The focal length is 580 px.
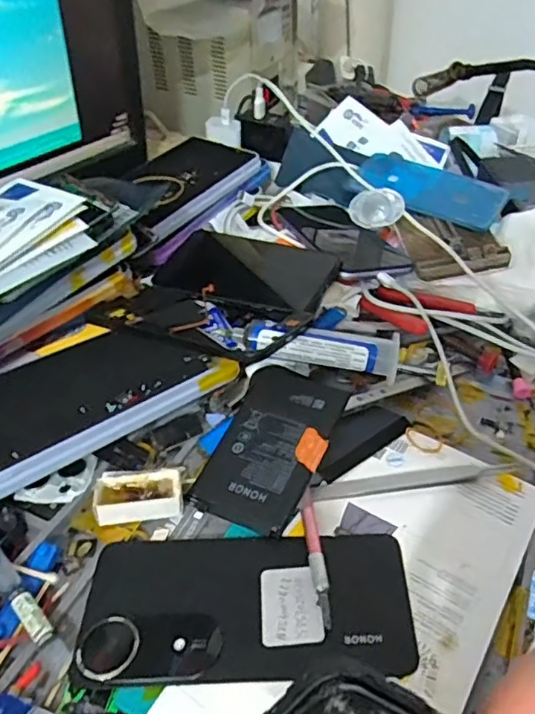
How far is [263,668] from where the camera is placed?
27.3 cm

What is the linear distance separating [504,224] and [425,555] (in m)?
0.32

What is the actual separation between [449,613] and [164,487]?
0.17 metres

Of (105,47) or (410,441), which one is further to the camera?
(105,47)

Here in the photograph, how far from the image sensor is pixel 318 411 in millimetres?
366

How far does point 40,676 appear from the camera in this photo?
0.936ft

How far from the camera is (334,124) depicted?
625mm

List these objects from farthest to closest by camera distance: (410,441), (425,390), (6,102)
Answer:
(6,102) → (425,390) → (410,441)

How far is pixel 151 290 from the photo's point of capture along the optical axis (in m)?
0.48

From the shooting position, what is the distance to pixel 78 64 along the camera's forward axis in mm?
529

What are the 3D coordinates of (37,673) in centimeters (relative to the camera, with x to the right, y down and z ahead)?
(-10.7, 15.0, 28.6)

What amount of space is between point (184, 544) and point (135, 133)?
410 mm

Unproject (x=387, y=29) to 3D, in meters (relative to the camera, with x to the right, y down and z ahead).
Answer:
(0.198, -0.534, 0.916)

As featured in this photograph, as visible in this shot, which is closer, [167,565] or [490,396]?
[167,565]

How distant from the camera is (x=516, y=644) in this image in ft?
0.93

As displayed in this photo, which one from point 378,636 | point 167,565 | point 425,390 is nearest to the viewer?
point 378,636

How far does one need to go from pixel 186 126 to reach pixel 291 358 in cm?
46.3

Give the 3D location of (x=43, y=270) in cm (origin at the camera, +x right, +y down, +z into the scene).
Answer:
(-14.0, -5.5, 37.8)

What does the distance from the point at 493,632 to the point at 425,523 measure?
6.5cm

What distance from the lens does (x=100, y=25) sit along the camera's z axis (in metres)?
0.50

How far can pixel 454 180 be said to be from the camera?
0.55 m

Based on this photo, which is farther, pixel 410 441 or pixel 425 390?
pixel 425 390

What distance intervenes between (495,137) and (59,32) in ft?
1.55
